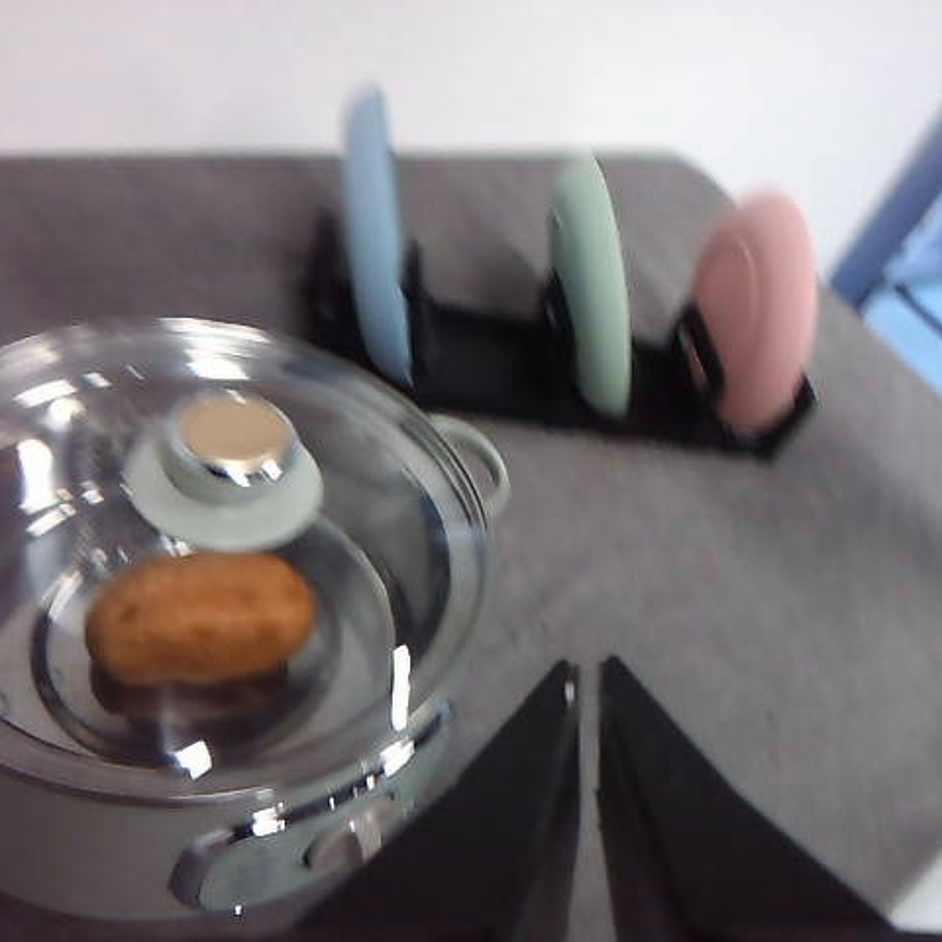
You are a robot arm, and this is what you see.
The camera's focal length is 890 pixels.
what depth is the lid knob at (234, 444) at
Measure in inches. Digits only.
13.2
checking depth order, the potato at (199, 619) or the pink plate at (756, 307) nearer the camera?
potato
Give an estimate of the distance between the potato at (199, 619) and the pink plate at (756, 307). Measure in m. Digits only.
0.453
